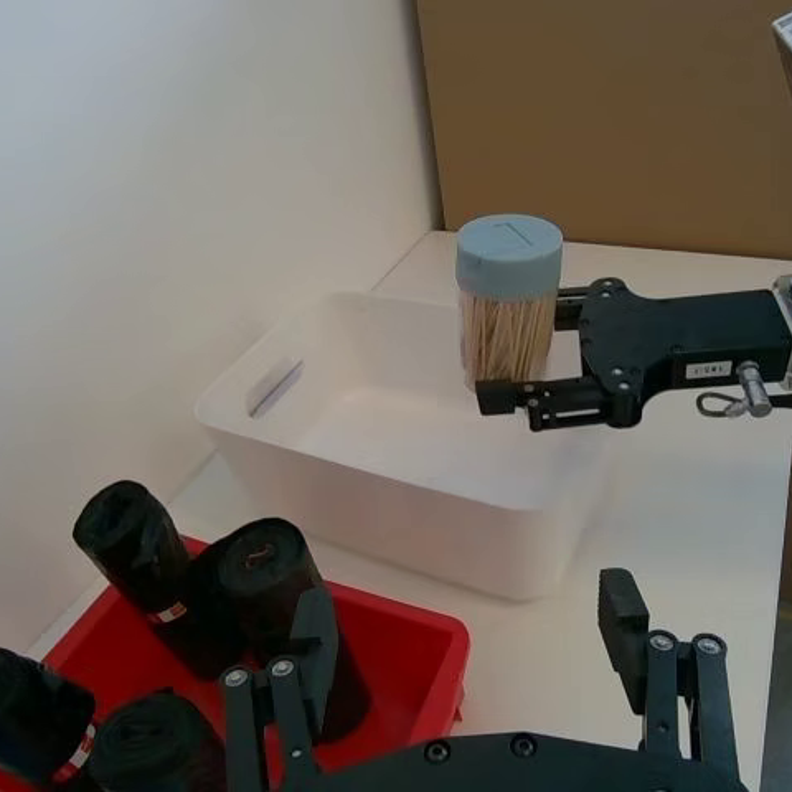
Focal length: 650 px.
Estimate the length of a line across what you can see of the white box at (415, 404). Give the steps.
Physical size ~ 21.4 cm
Endpoints: (362, 551), (451, 308)
Size in the image = sqrt((451 - 362)**2 + (551 - 308)**2) = 259 px
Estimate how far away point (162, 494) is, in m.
0.580
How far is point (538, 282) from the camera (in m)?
0.300
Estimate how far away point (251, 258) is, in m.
0.634
